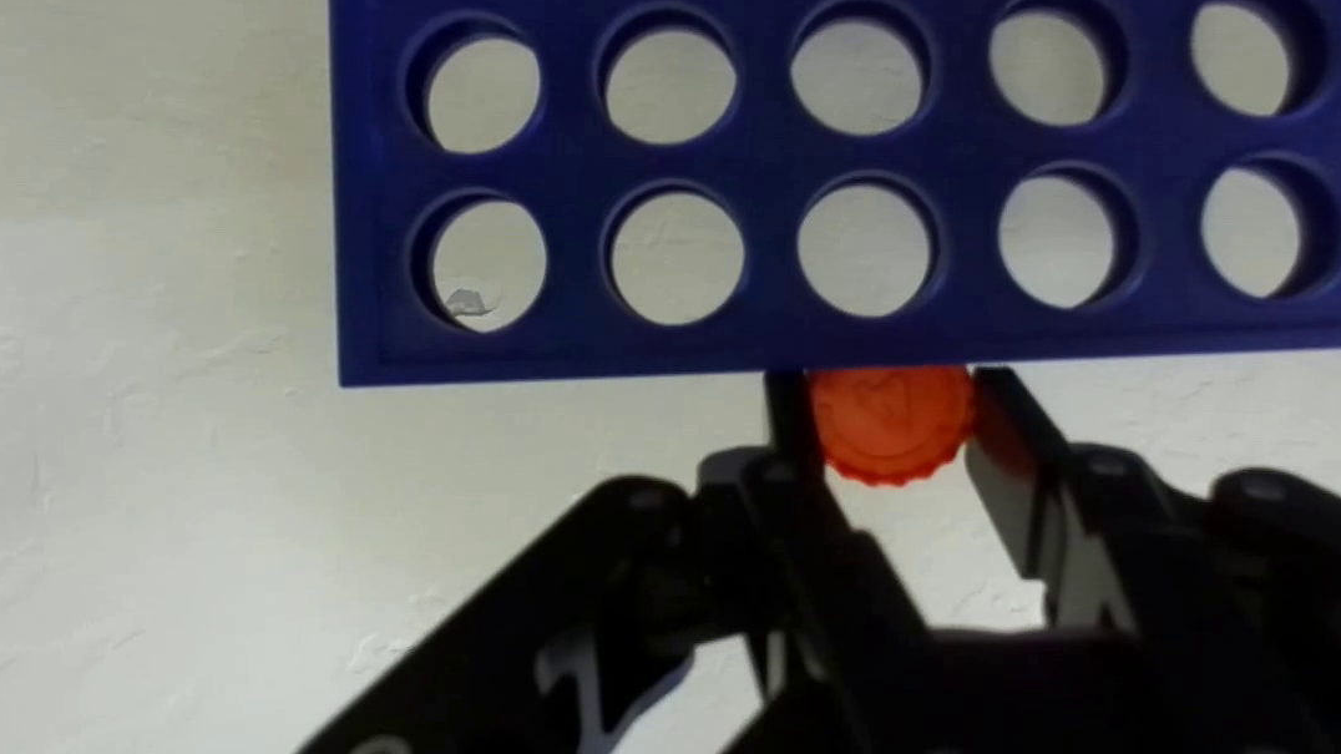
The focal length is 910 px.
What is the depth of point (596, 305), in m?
0.156
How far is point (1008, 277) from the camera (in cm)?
15.6
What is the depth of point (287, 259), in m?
0.286
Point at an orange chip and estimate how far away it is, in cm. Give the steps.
Position in the image: (892, 431)
Edge pixels: (890, 369), (894, 484)
Size in pixels = √((894 - 890)² + (484 - 369)²) = 115 px
Actual size ≈ 2.0 cm
Distance from the camera = focal length × actual size / size in pixels = 910 × 2.0 / 115 = 15.8 cm
